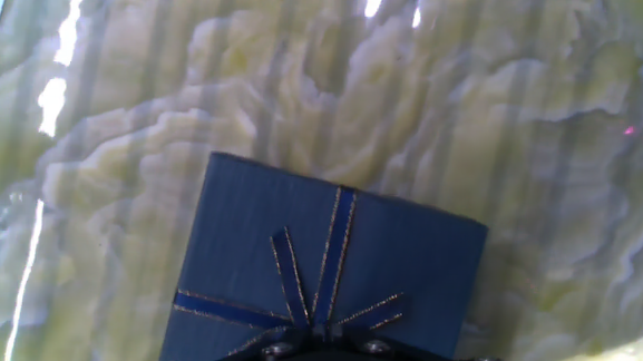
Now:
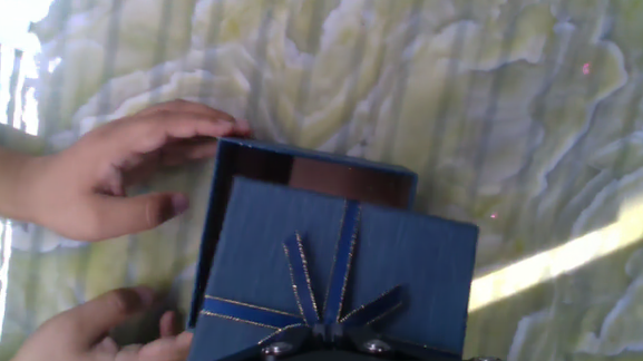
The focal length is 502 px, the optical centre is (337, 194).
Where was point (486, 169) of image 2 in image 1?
[554, 246]
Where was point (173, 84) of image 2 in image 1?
[161, 125]
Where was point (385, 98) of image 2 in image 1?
[424, 151]
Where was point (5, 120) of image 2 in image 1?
out of view
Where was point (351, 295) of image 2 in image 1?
moved
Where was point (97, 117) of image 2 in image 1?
[65, 164]
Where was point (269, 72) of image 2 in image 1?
[280, 115]
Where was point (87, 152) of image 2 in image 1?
moved
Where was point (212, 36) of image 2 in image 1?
[212, 68]
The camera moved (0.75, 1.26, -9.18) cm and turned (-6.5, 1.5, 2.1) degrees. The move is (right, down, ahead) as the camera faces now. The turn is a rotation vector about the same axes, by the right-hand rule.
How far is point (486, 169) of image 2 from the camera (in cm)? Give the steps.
Same point in image 1: (554, 246)
Lens distortion: small
With the camera's turn undone = (554, 246) rotated by (6.5, -1.5, -2.1) degrees = (538, 181)
Parallax in x = 538 − 486 = 52 px
Pixels from centre = 538 − 337 = 201 px
Depth = (focal length × move right − pixels from centre × move ahead) / parallax = (502 × 0.75 − 201 × (-9.18)) / 52 = (376.5 − (-1845.18)) / 52 = 2221.68 / 52 = 42.7 cm
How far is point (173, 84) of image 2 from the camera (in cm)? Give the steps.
Same point in image 1: (161, 125)
Lens distortion: small
With the camera's turn undone = (161, 125) rotated by (6.5, -1.5, -2.1) degrees = (138, 72)
Parallax in x = 138 − 173 = -35 px
Pixels from centre = 138 − 337 = -199 px
Depth = (focal length × move right − pixels from centre × move ahead) / parallax = (502 × 0.75 − (-199) × (-9.18)) / (-35) = (376.5 − 1826.82) / (-35) = -1450.32 / (-35) = 41.4 cm
